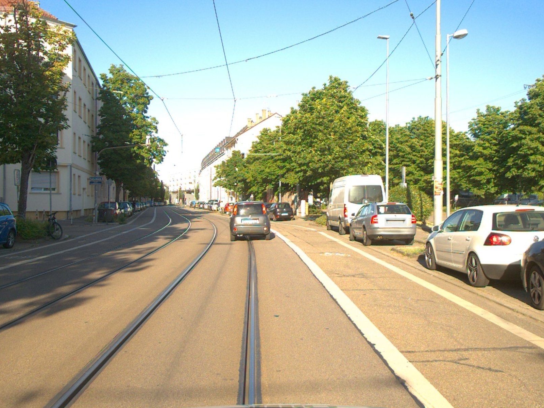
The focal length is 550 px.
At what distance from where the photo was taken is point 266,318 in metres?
7.24

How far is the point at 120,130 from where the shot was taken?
51800 millimetres

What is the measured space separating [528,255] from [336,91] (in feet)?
135

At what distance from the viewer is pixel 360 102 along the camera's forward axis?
49.2m

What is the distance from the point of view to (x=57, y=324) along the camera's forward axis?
6.92m

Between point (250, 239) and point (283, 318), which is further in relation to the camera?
point (250, 239)

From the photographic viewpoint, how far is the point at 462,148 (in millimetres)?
62900

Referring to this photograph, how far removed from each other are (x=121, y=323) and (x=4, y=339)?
1406 mm

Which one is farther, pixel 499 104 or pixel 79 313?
pixel 499 104

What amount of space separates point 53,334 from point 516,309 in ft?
21.3

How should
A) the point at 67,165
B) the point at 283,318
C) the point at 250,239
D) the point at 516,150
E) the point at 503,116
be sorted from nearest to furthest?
1. the point at 283,318
2. the point at 250,239
3. the point at 67,165
4. the point at 516,150
5. the point at 503,116

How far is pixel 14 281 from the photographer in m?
10.8

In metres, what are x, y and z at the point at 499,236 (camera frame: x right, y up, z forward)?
(4.06, -0.55, 9.84)

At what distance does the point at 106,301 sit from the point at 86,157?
4502 centimetres

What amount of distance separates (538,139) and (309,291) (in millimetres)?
43246

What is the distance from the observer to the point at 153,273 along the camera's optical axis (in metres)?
11.9

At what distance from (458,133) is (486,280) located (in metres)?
57.0

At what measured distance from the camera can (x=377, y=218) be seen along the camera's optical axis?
1868 cm

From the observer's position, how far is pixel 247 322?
7.09 metres

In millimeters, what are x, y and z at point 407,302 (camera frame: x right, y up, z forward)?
(2117, -1470, 8619)

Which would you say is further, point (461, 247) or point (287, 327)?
point (461, 247)

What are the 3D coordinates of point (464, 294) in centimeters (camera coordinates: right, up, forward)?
(330, -148, 949)

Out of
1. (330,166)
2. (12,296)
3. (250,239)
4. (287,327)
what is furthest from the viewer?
(330,166)
